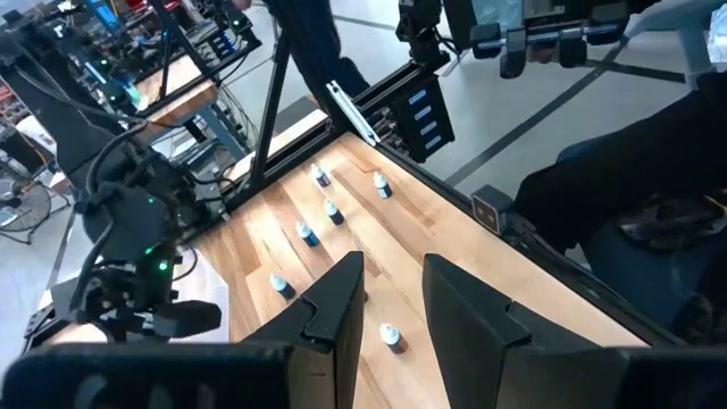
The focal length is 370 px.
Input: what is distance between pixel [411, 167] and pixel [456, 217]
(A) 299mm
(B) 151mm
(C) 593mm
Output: B
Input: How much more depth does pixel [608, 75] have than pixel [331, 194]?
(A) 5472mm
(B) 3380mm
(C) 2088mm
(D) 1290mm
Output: D
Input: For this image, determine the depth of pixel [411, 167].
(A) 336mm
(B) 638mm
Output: B
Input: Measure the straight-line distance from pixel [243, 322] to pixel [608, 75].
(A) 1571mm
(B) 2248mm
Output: B
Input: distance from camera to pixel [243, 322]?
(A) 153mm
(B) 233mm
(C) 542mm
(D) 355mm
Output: C
